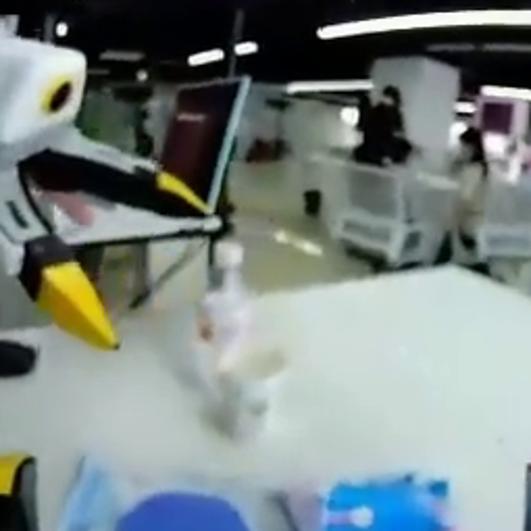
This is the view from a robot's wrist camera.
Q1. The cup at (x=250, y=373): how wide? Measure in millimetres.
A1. 58

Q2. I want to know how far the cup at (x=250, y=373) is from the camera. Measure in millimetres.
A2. 429

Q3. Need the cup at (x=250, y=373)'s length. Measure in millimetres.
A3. 98

